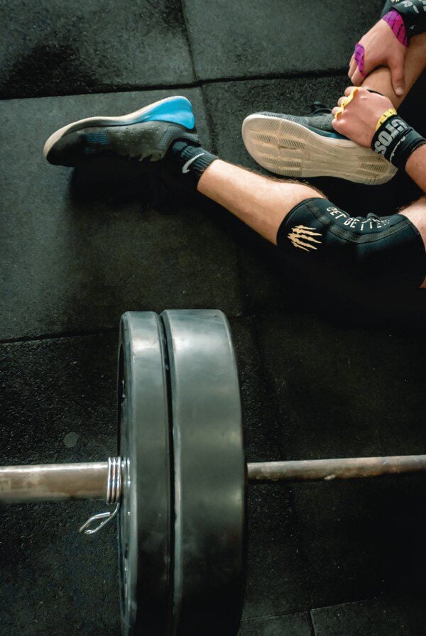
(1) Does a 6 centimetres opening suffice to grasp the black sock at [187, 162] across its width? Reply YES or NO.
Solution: NO
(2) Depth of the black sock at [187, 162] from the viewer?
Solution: 152.2 centimetres
